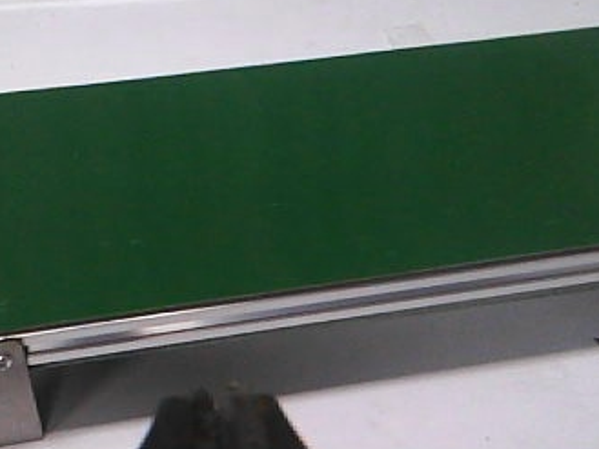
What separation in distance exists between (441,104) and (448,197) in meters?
0.07

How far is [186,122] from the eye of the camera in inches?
16.53

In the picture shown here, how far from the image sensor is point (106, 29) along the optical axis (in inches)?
23.09

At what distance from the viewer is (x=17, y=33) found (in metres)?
0.58

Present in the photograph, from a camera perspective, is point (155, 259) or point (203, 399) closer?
point (203, 399)

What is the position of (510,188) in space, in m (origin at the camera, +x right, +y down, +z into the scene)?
(0.091, -0.016, 0.402)

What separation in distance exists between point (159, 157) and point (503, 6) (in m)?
0.33

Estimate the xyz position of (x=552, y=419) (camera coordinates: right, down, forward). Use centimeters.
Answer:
(11.0, 8.5, 40.1)

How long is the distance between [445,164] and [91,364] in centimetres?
18.4

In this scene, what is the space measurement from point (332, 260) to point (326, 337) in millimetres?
72

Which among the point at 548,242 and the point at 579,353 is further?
the point at 579,353

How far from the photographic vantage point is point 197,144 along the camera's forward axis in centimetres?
40.9

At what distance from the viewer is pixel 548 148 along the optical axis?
1.389 ft

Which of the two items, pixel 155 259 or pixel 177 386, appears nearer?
pixel 155 259

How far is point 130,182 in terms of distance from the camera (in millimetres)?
387

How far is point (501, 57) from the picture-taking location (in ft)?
1.56

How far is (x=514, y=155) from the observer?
16.44 inches

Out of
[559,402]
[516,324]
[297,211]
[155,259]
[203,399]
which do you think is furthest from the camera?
[516,324]

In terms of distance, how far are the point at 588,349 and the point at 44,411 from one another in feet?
0.82

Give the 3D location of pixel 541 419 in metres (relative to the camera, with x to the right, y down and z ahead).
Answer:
(0.105, 0.085, 0.401)

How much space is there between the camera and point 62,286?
342 mm

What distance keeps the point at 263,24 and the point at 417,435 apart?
320 millimetres

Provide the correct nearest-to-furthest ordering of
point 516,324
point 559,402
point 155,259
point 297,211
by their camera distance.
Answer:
point 155,259 < point 297,211 < point 559,402 < point 516,324
